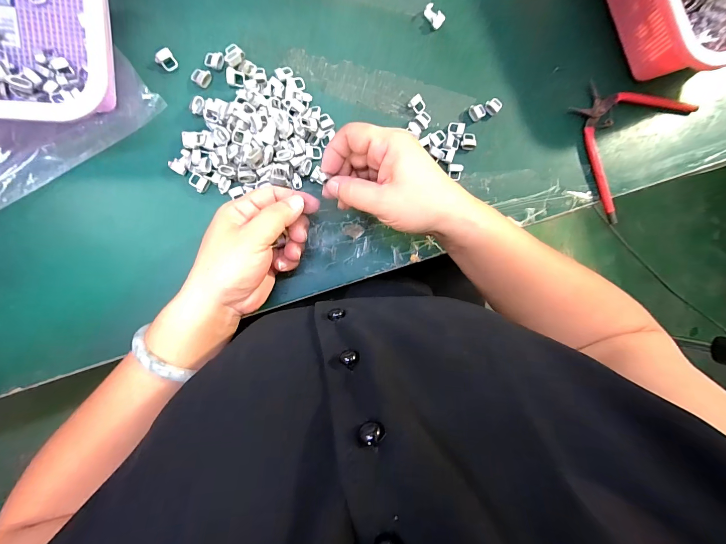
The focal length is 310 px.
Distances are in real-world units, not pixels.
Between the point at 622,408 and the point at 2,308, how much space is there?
47.3cm

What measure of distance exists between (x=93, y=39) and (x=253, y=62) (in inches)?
4.87

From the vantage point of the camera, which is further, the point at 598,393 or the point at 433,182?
the point at 433,182

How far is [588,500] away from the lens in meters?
0.126

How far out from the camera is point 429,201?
23.3 centimetres

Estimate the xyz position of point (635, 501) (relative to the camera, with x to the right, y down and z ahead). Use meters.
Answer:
(0.110, 0.093, 0.127)

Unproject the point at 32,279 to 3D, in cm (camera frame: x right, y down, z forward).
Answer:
(-30.1, 0.7, 28.7)

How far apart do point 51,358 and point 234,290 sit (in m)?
0.204

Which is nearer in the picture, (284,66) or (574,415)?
(574,415)

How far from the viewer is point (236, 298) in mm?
236

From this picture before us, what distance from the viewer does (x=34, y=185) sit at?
280mm

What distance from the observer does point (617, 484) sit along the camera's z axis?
0.131 metres

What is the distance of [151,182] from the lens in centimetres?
29.6

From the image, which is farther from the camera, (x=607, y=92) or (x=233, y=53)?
(x=607, y=92)

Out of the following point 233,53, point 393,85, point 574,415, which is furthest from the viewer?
point 393,85

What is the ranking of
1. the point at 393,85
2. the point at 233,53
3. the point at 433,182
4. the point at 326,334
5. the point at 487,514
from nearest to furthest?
the point at 487,514, the point at 326,334, the point at 433,182, the point at 233,53, the point at 393,85

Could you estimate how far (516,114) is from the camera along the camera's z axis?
334 millimetres

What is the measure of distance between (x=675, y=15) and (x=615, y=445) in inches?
14.36

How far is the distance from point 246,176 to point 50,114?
5.39 inches

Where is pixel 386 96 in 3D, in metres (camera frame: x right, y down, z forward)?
(0.024, -0.180, 0.321)

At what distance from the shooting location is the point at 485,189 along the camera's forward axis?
1.089 feet

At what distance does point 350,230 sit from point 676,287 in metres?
1.727

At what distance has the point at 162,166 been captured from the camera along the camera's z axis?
29.7cm
